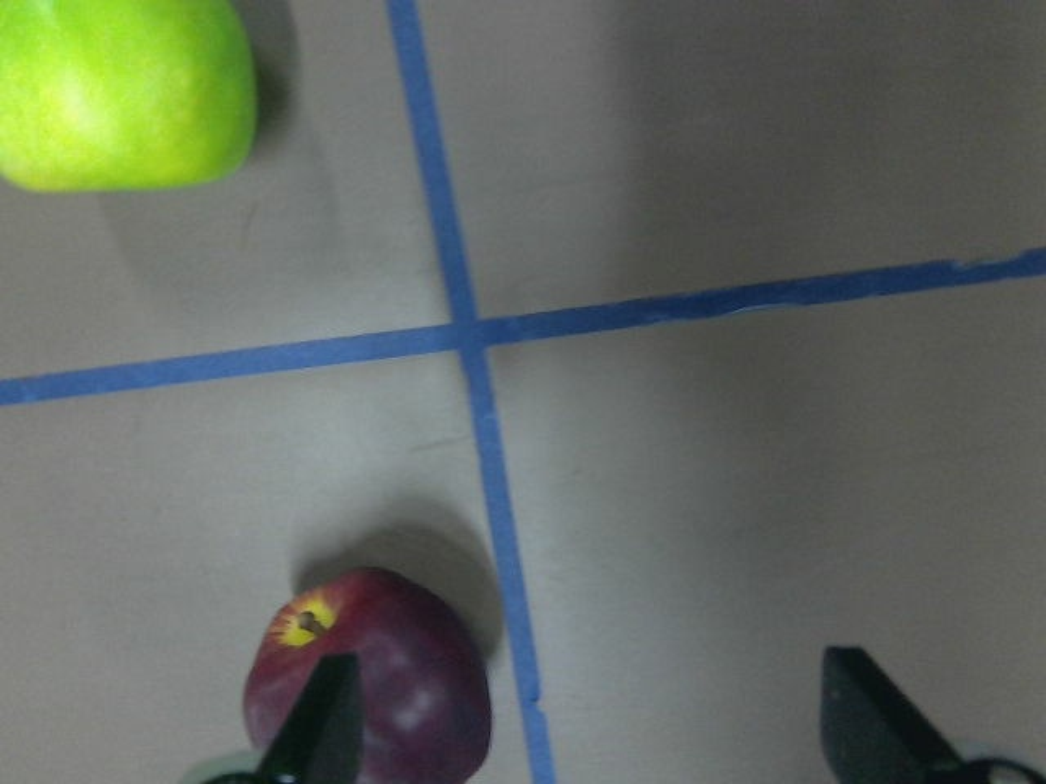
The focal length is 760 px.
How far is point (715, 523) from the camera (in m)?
0.290
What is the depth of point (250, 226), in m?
0.265
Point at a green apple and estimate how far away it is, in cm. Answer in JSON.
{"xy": [128, 93], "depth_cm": 20.0}
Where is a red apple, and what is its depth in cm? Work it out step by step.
Pixel: (422, 677)
Endpoints: (264, 637), (491, 720)
Apparent size = √((491 - 264)² + (720 - 637)²) = 242 px
Actual size ≈ 8.5 cm
Distance from the camera = focal length · actual size / apparent size = 760 · 8.5 / 242 = 26.7 cm
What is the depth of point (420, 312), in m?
0.272
